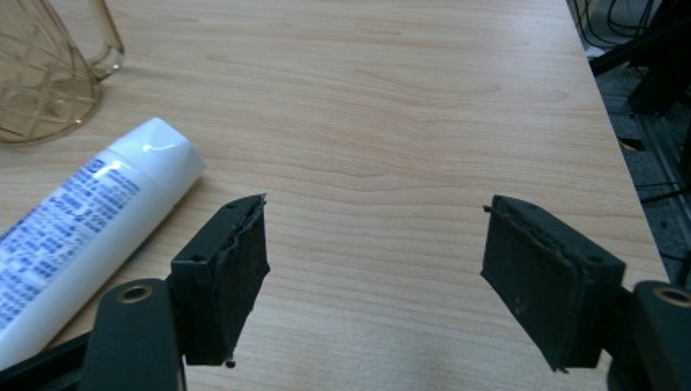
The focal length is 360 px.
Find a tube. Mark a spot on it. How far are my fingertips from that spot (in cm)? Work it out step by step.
Where the fingertips would meet: pixel (372, 215), depth: about 11.2 cm
Tube: pixel (67, 245), depth: about 13.4 cm
Forward = object depth - fingertip depth = 13.4 - 11.2 = 2.2 cm
Right of the fingertips: about -11.5 cm
Down from the fingertips: about 1.3 cm
Distance = sqrt(forward^2 + right^2 + down^2) = sqrt(2.2^2 + (-11.5)^2 + 1.3^2) = 11.8 cm
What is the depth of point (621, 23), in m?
1.244
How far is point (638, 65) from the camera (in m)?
1.065
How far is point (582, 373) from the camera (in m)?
0.109
